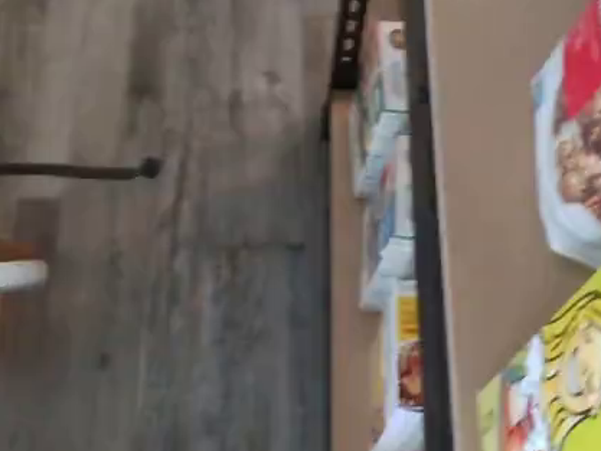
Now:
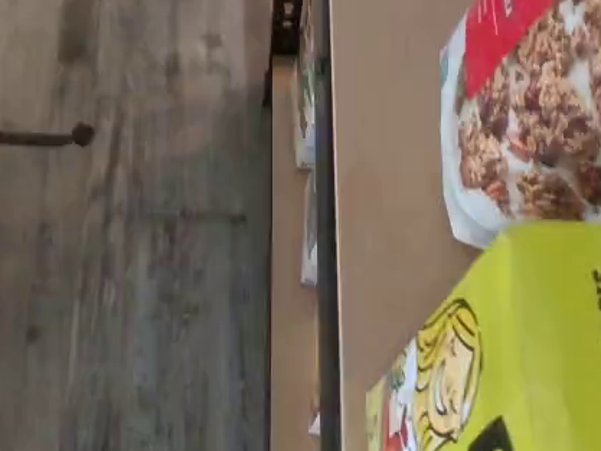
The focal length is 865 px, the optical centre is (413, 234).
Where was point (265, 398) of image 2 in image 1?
[325, 423]
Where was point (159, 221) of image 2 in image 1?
[222, 250]
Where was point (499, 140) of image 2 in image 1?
[600, 157]
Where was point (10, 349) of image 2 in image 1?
[82, 373]
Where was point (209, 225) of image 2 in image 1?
[270, 254]
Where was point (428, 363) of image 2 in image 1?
[557, 353]
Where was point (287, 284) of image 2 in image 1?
[346, 311]
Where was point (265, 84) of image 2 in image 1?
[323, 118]
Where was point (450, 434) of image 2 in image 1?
[588, 411]
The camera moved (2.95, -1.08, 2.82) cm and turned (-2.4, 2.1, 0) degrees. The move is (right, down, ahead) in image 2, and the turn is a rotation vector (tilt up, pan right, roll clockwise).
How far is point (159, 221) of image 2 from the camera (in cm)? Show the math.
In image 1: (222, 250)
Lens distortion: small
Corrected for the turn = (222, 250) rotated by (2.4, -2.1, 0) degrees = (188, 214)
Shift in x = 188 - 159 = 29 px
Pixels from centre = 188 - 413 = -225 px
Depth = (focal length * move right - pixels from centre * move ahead) / shift = (865 * 2.95 - (-225) * 2.82) / 29 = (2551.75 - (-634.5)) / 29 = 3186.25 / 29 = 109.9 cm
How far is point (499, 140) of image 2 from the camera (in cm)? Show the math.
In image 1: (600, 157)
Lens distortion: small
Corrected for the turn = (600, 157) rotated by (2.4, -2.1, 0) degrees = (568, 121)
Shift in x = 568 - 499 = 69 px
Pixels from centre = 568 - 413 = 155 px
Depth = (focal length * move right - pixels from centre * move ahead) / shift = (865 * 2.95 - 155 * 2.82) / 69 = (2551.75 - 437.1) / 69 = 2114.65 / 69 = 30.6 cm
